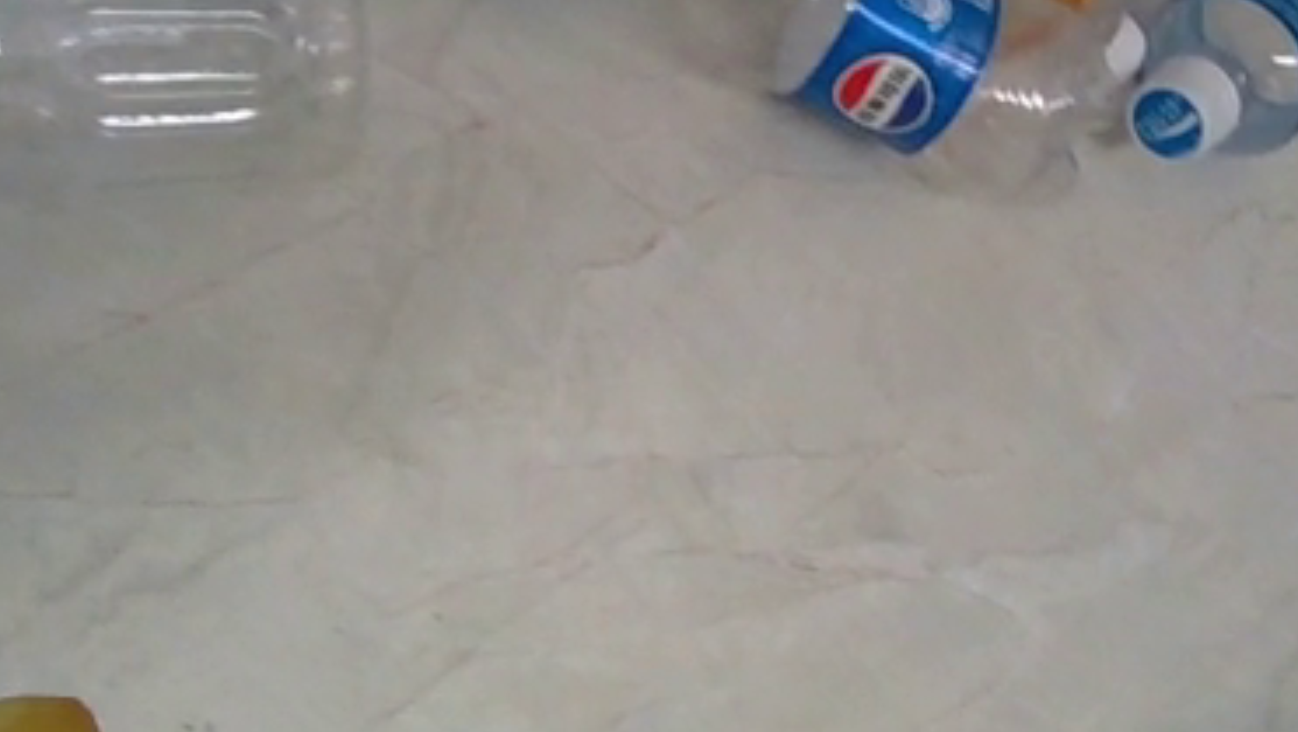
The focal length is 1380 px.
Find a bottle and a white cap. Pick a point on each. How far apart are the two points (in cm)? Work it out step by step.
Bottle: at (1261, 47), depth ≈ 44.7 cm
White cap: at (1180, 117), depth ≈ 44.0 cm
Difference across the image ≈ 3.7 cm
Depth difference = 44.7 - 44.0 = 0.7 cm
Straight-line distance = √(difference across the image² + depth difference²) = √(3.7² + 0.7²) = 3.8 cm
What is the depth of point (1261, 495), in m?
0.452
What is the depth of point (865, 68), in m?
0.369
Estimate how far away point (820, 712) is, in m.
0.340
